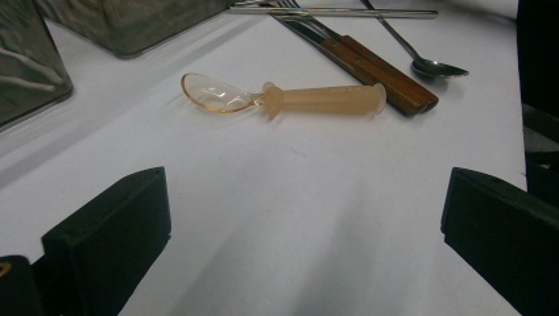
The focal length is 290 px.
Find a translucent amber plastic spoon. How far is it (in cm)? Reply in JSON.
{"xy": [353, 100], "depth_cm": 18.5}
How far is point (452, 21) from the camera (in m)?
0.331
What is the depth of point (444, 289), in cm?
12.7
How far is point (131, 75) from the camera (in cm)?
18.5
